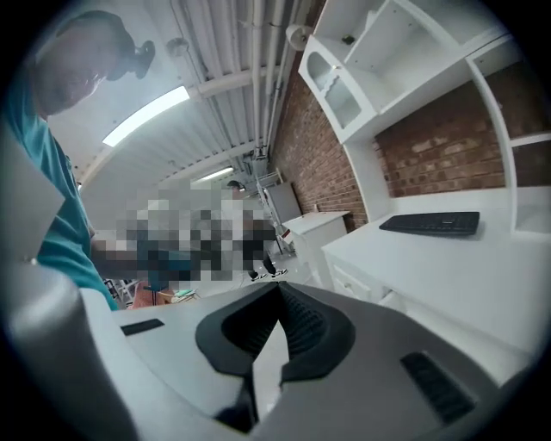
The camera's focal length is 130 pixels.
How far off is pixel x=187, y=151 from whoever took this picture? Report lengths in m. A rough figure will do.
Maybe 2.23 m.
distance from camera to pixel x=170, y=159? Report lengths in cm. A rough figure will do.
It's about 218 cm away.
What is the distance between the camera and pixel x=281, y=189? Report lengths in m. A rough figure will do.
Around 2.69 m.
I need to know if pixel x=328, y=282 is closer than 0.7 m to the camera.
No
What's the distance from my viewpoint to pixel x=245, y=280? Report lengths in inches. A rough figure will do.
Pixel x=245, y=280 sits about 87 in away.
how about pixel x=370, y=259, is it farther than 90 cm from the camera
No
